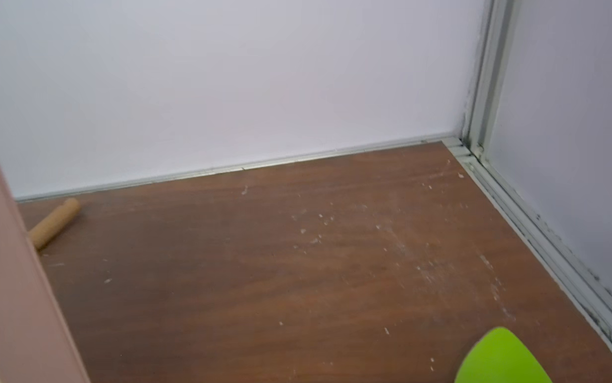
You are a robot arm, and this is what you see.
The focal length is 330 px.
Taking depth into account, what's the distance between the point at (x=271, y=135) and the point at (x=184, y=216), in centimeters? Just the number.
18.1
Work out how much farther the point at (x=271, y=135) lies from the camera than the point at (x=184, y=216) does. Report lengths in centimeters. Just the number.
7.0
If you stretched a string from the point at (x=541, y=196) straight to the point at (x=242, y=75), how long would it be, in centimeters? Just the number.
41.8
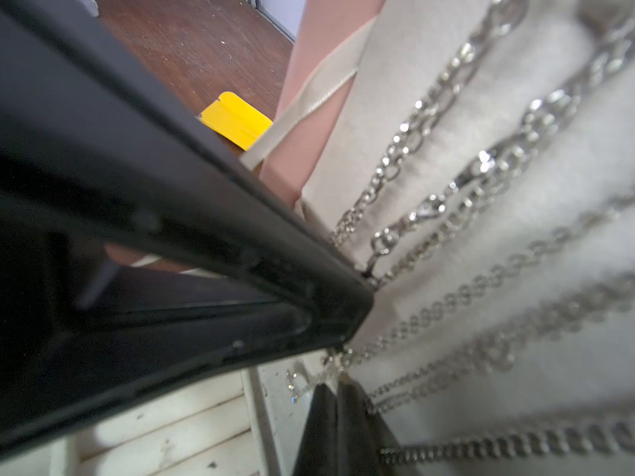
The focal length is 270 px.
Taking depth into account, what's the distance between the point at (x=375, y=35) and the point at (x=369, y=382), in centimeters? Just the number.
9.9
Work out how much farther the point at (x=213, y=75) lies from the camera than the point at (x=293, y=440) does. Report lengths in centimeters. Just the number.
29.2
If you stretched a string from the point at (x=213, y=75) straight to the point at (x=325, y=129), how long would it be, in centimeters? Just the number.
40.4
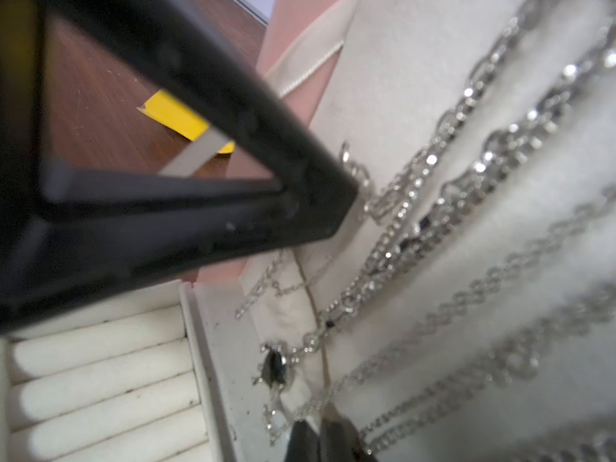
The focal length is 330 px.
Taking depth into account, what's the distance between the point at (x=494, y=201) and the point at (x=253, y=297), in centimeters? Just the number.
8.9
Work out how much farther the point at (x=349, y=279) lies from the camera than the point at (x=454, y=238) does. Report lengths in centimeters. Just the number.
2.3
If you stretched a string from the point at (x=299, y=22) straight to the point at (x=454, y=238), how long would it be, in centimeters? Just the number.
6.7
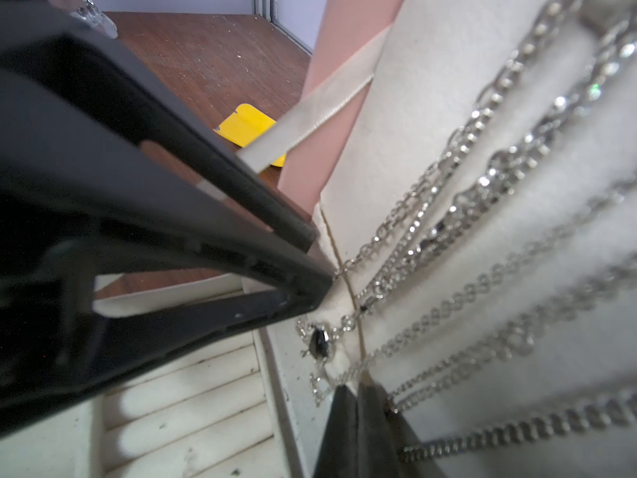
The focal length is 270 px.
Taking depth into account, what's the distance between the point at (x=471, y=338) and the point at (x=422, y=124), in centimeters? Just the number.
5.6
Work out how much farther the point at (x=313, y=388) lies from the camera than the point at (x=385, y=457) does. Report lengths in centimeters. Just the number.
6.0
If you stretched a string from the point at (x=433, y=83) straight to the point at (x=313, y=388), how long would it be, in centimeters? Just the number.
12.0
